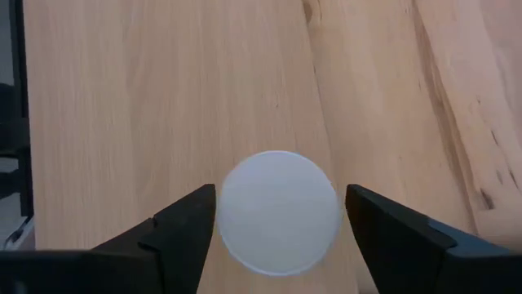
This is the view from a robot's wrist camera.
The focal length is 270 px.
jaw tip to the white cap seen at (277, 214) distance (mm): 15
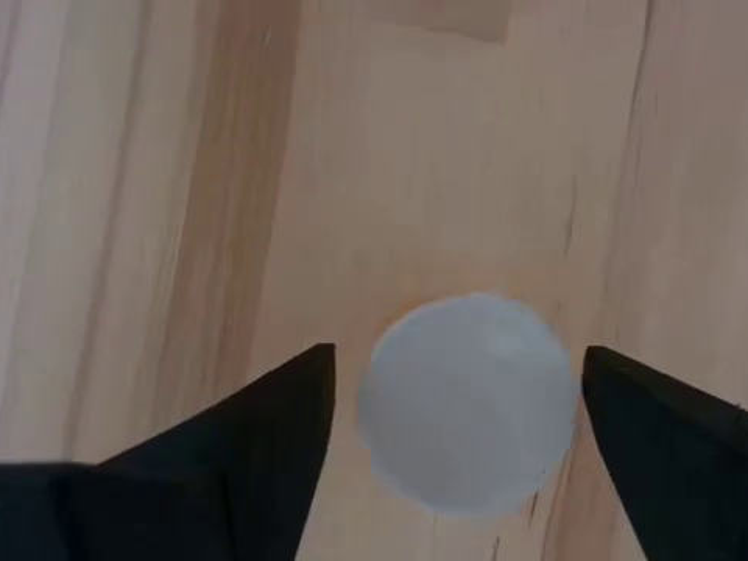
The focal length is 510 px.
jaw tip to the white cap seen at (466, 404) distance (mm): 12
